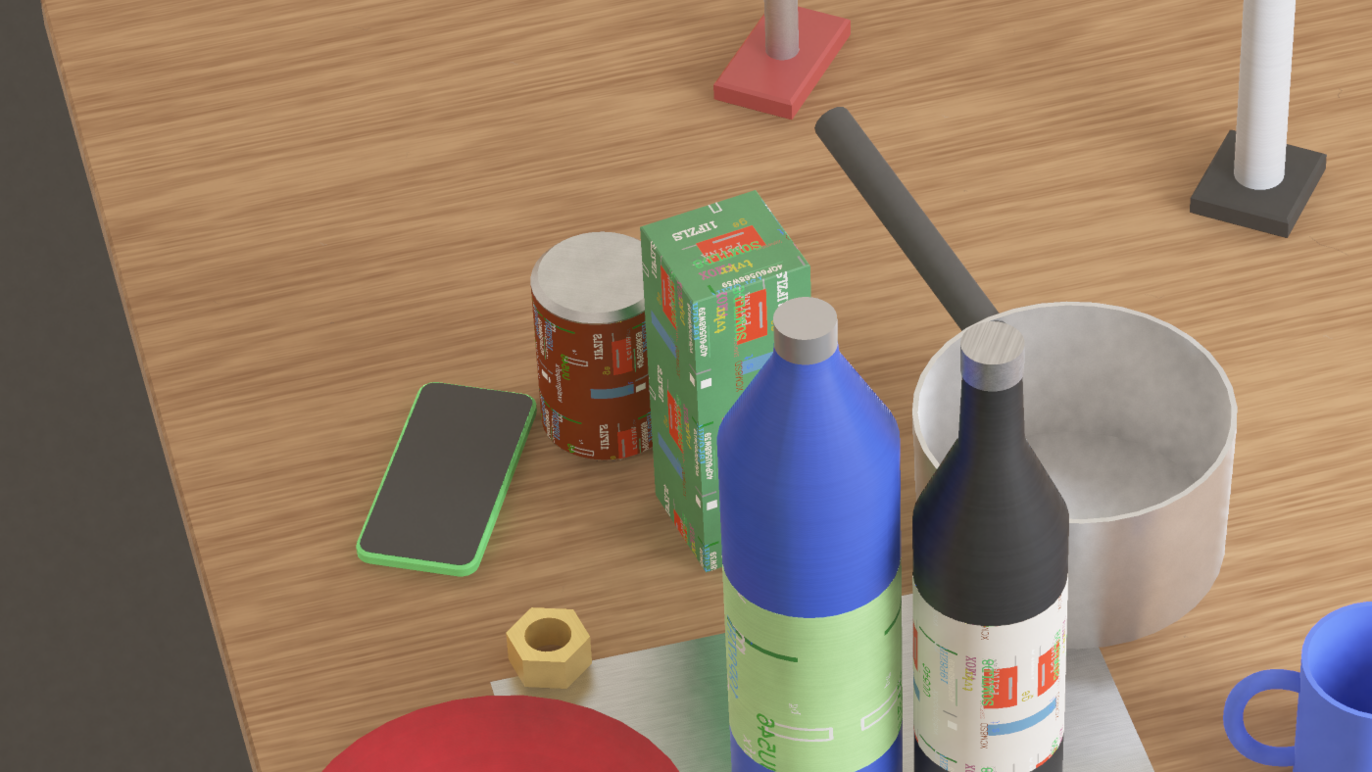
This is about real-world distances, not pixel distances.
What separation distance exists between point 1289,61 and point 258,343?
0.605m

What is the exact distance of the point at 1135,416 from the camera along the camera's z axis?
255.1 cm

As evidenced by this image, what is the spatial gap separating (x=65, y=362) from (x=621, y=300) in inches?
55.38

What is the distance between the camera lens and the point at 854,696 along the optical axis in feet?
7.568

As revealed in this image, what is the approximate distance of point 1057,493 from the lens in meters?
2.259

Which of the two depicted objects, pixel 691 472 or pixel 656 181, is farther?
pixel 656 181

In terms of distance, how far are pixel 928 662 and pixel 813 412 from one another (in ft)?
0.563

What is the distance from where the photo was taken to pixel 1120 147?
9.034 ft

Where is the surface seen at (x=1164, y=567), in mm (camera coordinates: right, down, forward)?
(249, 94, 2430)

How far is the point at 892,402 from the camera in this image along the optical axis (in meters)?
2.600

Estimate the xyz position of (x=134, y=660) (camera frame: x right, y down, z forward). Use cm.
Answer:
(-42.2, 21.0, 357.8)

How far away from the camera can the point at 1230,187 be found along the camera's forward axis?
8.860 ft

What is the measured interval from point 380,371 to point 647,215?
19.7 cm

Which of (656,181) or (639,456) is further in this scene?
(656,181)

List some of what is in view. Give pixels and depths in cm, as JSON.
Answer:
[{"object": "bottle", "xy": [990, 582], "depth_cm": 224.2}, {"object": "phone", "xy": [447, 479], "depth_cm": 255.6}]

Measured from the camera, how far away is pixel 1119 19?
284.2cm

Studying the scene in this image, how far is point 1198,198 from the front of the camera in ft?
8.847

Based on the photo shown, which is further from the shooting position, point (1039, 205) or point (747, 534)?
point (1039, 205)
